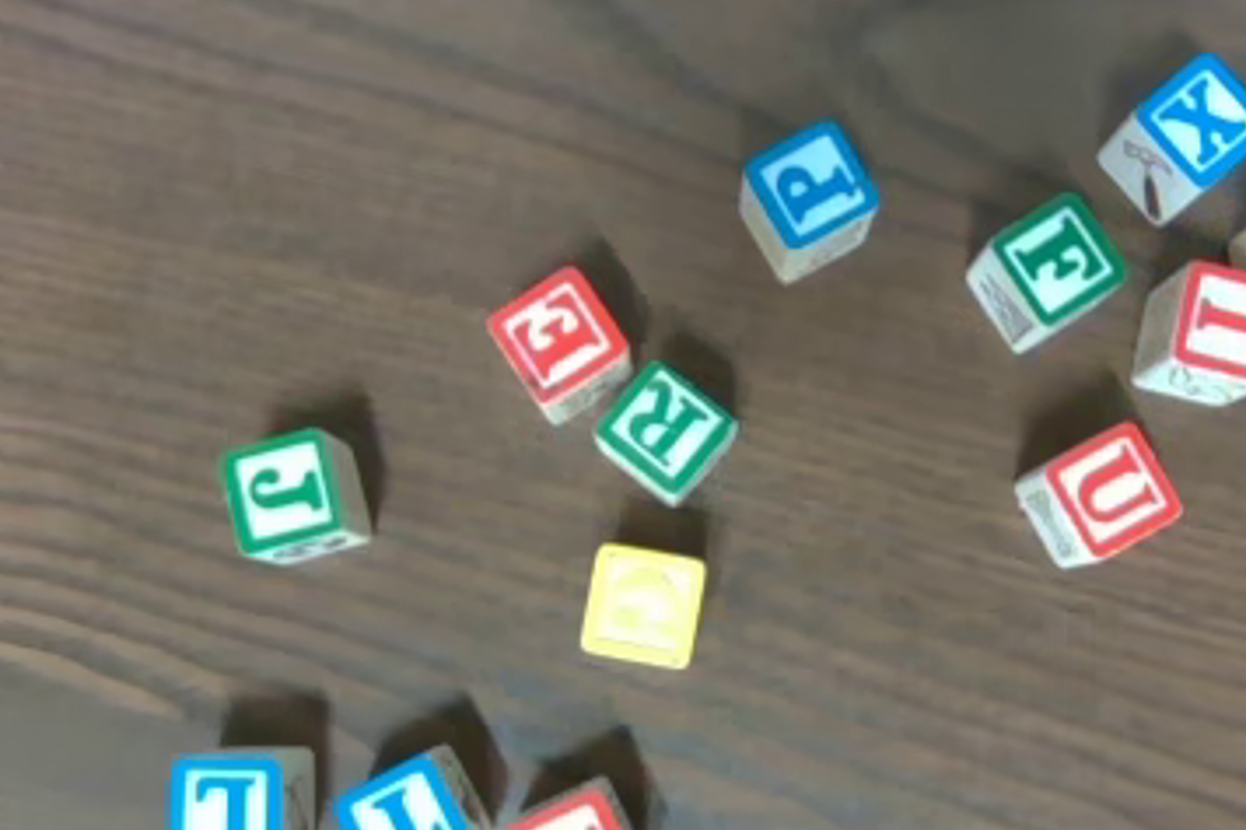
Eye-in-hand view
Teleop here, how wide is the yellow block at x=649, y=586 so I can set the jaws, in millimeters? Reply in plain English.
The yellow block at x=649, y=586 measures 31 millimetres across.

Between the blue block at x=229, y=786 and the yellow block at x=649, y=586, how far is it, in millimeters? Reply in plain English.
The yellow block at x=649, y=586 and the blue block at x=229, y=786 are 127 millimetres apart.

